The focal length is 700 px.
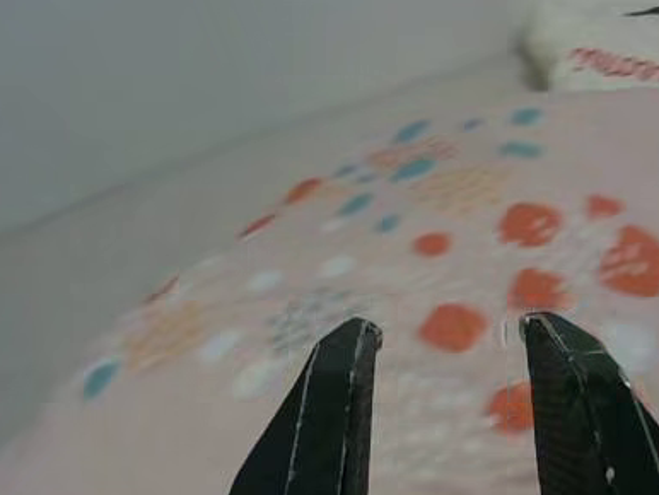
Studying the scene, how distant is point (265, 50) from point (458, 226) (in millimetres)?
528

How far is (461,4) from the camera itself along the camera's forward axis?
83.4 cm

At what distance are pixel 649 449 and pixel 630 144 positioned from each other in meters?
0.367

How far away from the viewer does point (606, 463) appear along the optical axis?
7.3 cm

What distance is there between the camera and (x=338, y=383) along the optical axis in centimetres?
8.7

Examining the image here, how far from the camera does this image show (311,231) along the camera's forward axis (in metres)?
0.424

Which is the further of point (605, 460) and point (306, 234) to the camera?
point (306, 234)

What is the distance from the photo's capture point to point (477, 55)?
869 mm

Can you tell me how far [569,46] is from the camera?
2.330 ft

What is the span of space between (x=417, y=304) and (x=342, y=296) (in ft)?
0.136

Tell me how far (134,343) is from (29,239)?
22.74 inches

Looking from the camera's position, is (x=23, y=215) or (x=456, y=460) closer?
(x=456, y=460)

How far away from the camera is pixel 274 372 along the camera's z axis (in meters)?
0.335

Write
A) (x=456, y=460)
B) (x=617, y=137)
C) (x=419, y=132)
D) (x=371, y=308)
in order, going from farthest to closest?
(x=419, y=132)
(x=617, y=137)
(x=371, y=308)
(x=456, y=460)

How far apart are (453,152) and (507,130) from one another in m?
0.039

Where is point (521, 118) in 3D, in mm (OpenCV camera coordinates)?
(127, -85, 454)

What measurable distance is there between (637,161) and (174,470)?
294mm

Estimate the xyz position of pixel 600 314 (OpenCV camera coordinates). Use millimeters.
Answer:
(124, 31, 310)

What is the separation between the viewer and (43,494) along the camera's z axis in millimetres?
341

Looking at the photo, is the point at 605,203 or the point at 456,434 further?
the point at 605,203

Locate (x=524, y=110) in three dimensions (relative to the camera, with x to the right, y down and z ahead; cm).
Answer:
(13.2, -9.3, 46.4)

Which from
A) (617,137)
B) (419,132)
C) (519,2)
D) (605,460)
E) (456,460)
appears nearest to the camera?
(605,460)

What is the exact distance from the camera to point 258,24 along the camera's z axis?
2.679 feet
